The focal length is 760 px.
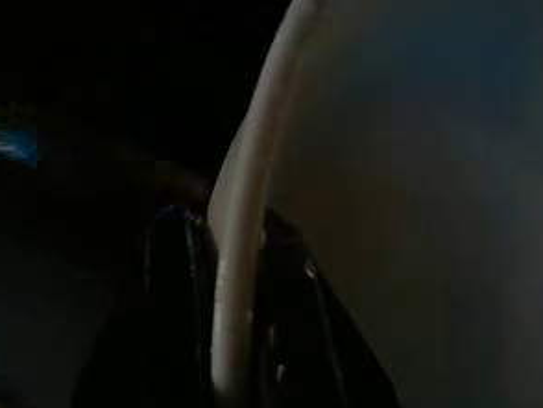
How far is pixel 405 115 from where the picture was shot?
137mm

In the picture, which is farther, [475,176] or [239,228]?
[475,176]

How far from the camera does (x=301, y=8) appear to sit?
0.265ft

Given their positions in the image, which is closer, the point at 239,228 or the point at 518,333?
the point at 239,228

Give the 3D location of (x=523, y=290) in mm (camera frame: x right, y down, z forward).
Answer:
(48, 16, 155)

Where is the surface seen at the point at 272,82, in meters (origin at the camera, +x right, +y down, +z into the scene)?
(0.000, -0.013, 0.081)

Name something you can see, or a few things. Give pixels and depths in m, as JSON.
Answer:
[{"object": "white bowl", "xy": [523, 205], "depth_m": 0.155}]

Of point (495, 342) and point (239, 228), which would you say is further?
point (495, 342)

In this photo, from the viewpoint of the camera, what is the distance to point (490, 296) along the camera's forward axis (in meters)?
0.151

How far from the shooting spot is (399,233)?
140 mm

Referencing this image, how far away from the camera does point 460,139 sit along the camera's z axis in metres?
0.145

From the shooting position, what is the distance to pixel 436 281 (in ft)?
0.476

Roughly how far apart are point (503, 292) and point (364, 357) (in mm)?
82

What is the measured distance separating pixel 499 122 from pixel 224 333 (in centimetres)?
8.9

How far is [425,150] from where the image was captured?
14.1 cm

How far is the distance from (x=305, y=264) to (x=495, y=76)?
7.5 cm

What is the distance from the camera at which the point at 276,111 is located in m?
0.082
